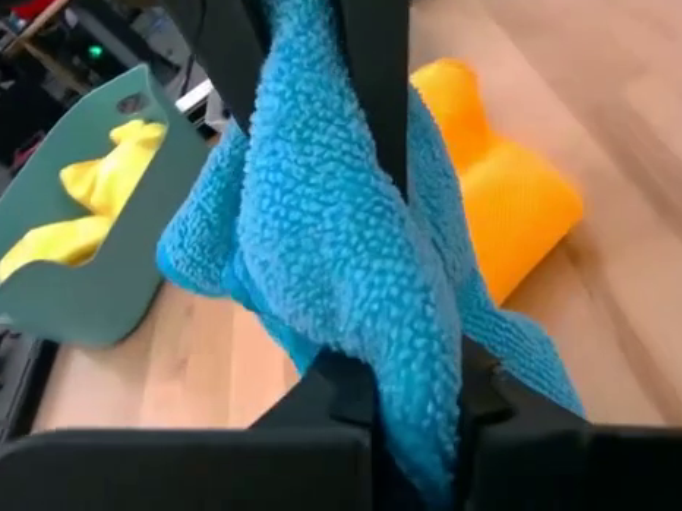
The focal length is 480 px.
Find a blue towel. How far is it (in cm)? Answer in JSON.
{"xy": [294, 235], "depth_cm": 8.0}
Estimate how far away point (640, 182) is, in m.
0.25
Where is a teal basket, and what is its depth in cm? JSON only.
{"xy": [79, 305], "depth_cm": 39.8}
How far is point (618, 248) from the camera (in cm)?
23.5
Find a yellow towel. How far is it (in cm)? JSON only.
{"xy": [521, 204], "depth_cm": 23.9}
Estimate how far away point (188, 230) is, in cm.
10.5
